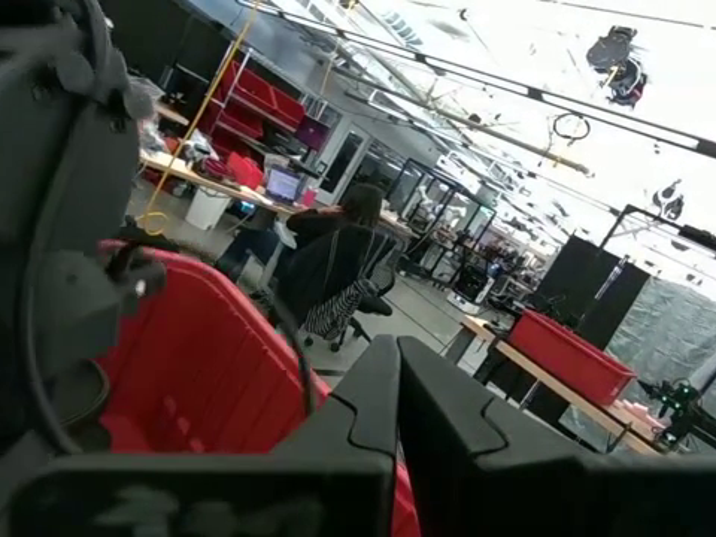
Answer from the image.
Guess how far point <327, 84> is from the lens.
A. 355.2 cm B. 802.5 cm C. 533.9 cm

C. 533.9 cm

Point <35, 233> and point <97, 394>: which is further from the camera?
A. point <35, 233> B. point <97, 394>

B. point <97, 394>

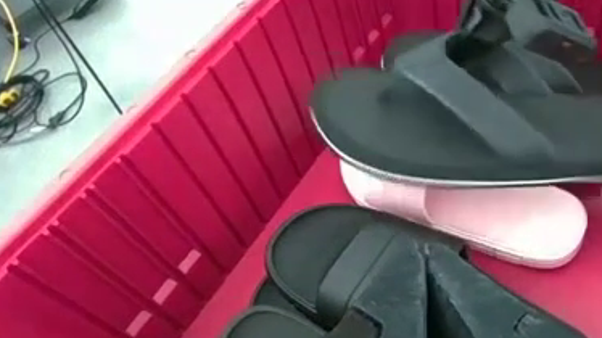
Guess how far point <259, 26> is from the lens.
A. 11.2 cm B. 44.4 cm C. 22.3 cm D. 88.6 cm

B. 44.4 cm

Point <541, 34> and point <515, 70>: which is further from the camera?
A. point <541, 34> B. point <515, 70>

B. point <515, 70>

